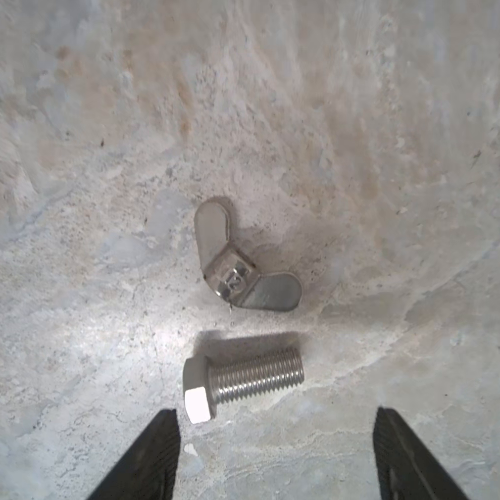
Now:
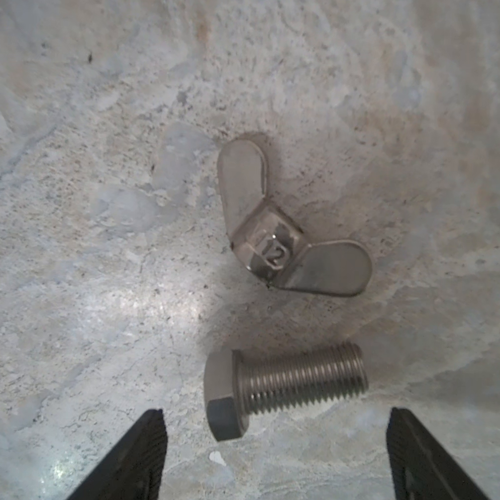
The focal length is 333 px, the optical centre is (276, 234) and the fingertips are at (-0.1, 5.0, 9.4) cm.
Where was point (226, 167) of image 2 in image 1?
[201, 220]
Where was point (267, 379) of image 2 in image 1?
[230, 377]
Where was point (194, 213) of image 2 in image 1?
[176, 253]
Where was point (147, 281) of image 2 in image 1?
[138, 305]
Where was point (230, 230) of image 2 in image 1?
[203, 266]
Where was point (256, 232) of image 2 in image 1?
[222, 267]
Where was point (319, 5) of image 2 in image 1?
[264, 116]
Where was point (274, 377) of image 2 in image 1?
[236, 375]
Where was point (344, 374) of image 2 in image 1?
[288, 371]
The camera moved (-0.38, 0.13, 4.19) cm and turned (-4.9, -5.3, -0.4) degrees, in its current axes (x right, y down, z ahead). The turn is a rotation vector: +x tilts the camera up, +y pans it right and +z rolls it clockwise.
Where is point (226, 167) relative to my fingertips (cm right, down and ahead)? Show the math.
Match in image 1: (201, 220)
Lens distortion: small, but non-square pixels can throw off triangulation
Depth ≈ 9.7 cm
Right of the camera = (x - centre x) · depth / focal length = (226 - 276) · 9.7 / 333 = -1.5 cm
Down from the camera = (y - centre y) · depth / focal length = (167 - 234) · 9.7 / 333 = -2.0 cm
From the fingertips = (right, down, depth) - fingertips = (-1.5, -2.0, 9.7) - (-0.1, 5.0, 9.4) = (-1.4, -7.0, 0.3) cm
If I closed now, would that point be between the fingertips? no
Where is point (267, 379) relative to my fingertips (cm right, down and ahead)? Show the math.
Match in image 1: (230, 377)
Lens distortion: small, but non-square pixels can throw off triangulation
Depth ≈ 10.6 cm
Right of the camera ≈ -0.3 cm
Down from the camera ≈ 4.3 cm
From the fingertips = (right, down, depth) - fingertips = (-0.3, 4.3, 10.6) - (-0.1, 5.0, 9.4) = (-0.2, -0.7, 1.2) cm
If I closed now, would that point be between the fingertips? maybe
